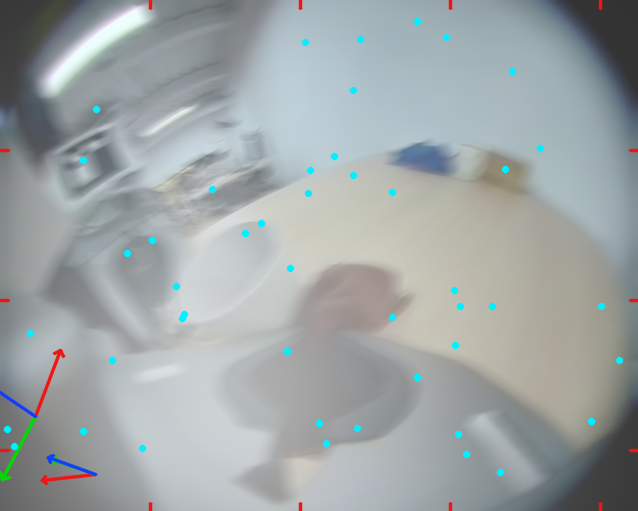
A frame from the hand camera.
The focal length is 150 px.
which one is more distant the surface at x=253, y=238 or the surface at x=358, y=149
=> The surface at x=358, y=149.
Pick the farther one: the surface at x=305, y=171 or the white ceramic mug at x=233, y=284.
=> The surface at x=305, y=171.
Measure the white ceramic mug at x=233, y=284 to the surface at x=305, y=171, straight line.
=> About 1780 mm.
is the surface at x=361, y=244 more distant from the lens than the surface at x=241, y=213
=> Nope.
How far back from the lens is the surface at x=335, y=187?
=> About 394 mm.
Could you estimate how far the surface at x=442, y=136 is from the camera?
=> About 425 mm.
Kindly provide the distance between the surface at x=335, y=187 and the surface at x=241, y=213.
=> About 290 mm.
